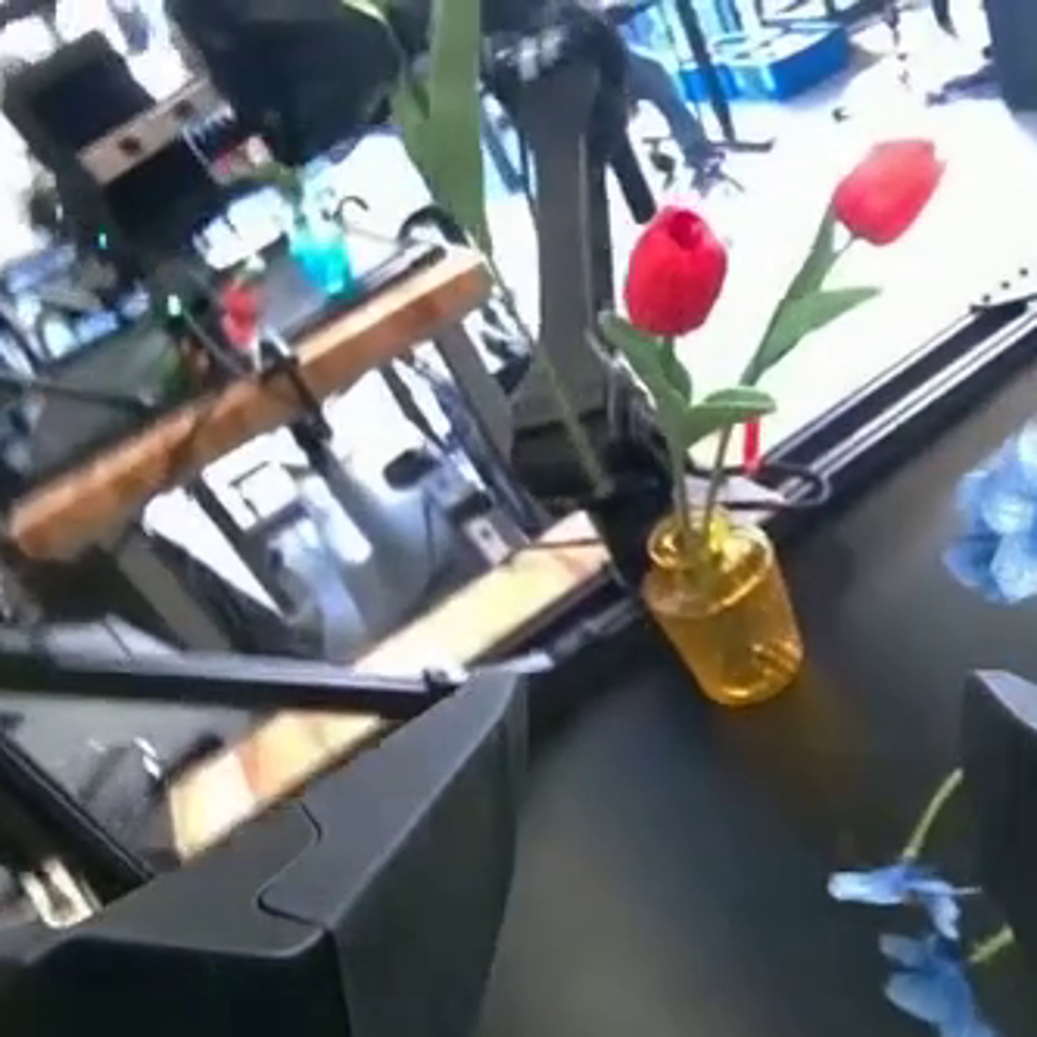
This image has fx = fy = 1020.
How far should the jaws open to grab the gold vase at (717, 596)? Give it in millimeters. Return JSON.
Answer:
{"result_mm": 70}
How long is the gold vase at (717, 596) from one end to the other? Give it in millimeters. Return JSON.
Answer:
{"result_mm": 102}
what depth is the gold vase at (717, 596) at
Give it in millimeters. Return JSON.
Answer:
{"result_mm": 534}
